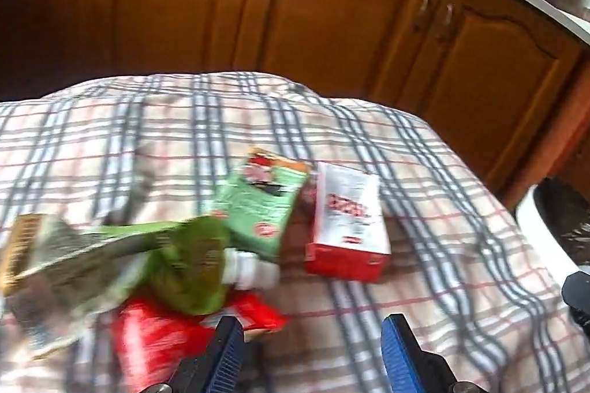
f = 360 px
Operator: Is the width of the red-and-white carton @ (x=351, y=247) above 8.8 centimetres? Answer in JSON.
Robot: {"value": false}
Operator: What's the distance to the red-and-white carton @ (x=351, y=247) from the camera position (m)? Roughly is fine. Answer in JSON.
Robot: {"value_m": 0.22}
